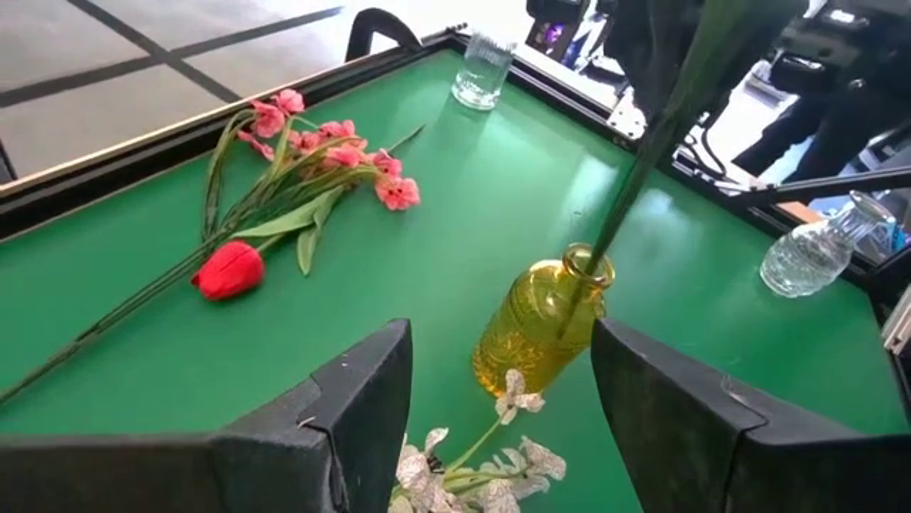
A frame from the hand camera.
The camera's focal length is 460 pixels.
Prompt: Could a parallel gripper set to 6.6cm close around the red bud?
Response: yes

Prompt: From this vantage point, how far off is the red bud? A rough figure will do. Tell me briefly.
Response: The red bud sits 32cm from the camera.

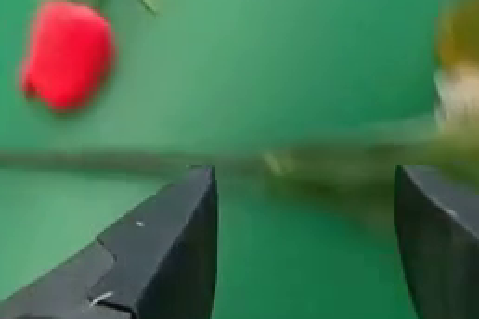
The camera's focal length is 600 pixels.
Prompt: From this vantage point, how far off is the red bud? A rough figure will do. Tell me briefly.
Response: The red bud sits 26cm from the camera.

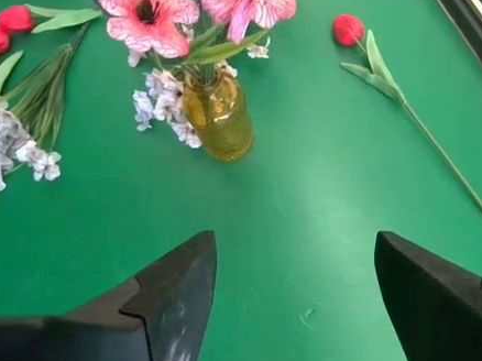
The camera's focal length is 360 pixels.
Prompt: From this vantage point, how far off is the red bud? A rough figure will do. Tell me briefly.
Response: The red bud sits 45cm from the camera.

